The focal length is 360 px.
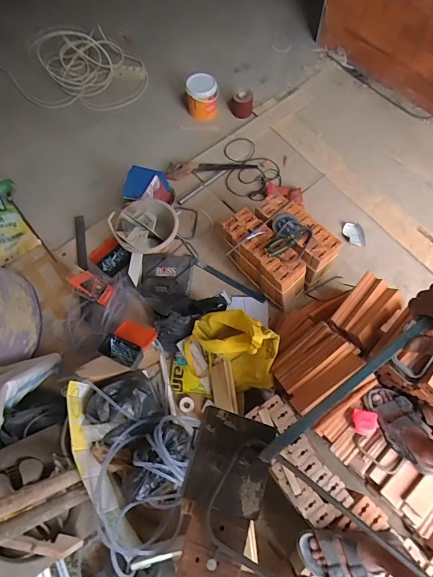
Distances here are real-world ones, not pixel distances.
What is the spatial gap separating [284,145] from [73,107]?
1.14m

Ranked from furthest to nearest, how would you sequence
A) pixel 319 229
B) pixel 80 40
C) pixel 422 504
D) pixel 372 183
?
pixel 80 40, pixel 372 183, pixel 319 229, pixel 422 504

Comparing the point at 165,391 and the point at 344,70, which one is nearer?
the point at 165,391

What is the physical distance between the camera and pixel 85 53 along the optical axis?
6.403 feet

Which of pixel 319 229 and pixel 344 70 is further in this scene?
pixel 344 70

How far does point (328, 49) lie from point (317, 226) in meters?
1.30

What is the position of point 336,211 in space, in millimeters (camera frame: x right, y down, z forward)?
(529, -339, 1570)

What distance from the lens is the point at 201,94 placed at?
1.74 metres

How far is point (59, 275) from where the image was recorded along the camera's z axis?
4.923 feet

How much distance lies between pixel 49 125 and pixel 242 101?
103.3 centimetres

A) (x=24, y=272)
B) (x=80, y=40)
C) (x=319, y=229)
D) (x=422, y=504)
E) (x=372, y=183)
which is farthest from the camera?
(x=80, y=40)

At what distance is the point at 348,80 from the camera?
75.80 inches

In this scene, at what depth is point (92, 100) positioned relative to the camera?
1.94m

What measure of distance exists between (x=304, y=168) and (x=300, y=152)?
0.08 meters

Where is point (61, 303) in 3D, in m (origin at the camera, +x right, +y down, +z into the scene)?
(-0.646, 0.062, 1.483)

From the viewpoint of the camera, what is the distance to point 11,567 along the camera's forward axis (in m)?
0.94

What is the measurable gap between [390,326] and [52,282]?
132.0 centimetres

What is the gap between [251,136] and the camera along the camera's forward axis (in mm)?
1810

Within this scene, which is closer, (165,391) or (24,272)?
(165,391)

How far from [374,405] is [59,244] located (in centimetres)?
136.7

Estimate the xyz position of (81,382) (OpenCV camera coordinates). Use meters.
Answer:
(-0.433, 0.302, 1.142)

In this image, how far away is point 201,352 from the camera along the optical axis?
50.53 inches

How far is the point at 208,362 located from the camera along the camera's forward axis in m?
1.27
